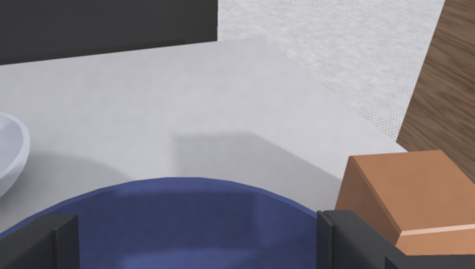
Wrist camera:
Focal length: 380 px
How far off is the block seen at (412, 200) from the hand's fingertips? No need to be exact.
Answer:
92 millimeters.
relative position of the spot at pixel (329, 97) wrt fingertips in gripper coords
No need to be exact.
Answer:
Move 102 millimeters to the right, 58 millimeters up and 202 millimeters forward.
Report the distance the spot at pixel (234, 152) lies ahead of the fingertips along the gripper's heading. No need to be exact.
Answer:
About 129 millimeters.
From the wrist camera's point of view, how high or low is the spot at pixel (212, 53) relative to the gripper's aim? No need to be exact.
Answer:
Just 106 millimeters up.
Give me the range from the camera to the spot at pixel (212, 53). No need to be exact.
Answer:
Estimated at 406 millimeters.
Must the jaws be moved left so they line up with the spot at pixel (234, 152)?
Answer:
No
